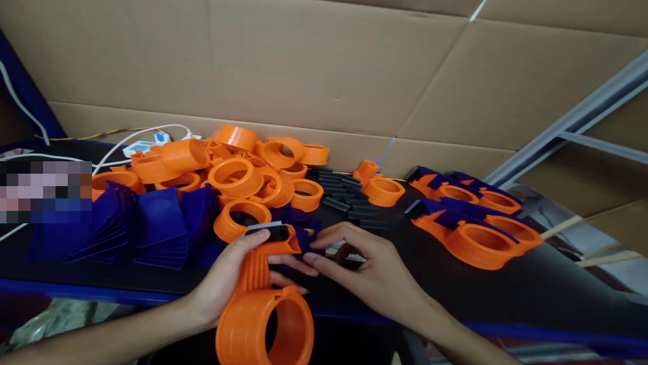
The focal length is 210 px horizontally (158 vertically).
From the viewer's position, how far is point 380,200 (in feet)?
1.566

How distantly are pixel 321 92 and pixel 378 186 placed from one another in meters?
0.285

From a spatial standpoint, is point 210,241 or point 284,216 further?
point 284,216

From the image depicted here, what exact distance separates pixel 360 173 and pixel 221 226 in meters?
0.374

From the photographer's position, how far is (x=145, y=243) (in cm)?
23.8

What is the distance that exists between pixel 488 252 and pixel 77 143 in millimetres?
839

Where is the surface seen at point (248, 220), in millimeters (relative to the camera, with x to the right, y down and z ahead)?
(-129, 85, 342)

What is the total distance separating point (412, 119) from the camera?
0.488 m

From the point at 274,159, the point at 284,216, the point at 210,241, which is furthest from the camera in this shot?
the point at 274,159

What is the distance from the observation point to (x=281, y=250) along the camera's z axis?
0.758 feet

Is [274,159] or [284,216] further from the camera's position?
[274,159]

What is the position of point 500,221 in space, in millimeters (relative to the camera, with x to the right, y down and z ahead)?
(308, 89, 463)

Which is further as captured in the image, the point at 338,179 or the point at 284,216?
the point at 338,179

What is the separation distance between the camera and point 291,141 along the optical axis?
41.9 centimetres

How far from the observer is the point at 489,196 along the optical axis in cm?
54.6

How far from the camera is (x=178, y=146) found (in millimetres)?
293

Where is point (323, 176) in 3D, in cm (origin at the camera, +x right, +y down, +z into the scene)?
(-0.4, -2.0, 50.0)

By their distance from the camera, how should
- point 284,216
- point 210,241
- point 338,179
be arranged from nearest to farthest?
point 210,241, point 284,216, point 338,179

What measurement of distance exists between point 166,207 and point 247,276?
18.4 centimetres

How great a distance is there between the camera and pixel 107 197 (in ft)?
0.818

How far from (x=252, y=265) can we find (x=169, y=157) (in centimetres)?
24.7

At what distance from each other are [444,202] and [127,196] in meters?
0.552

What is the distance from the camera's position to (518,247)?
0.400m
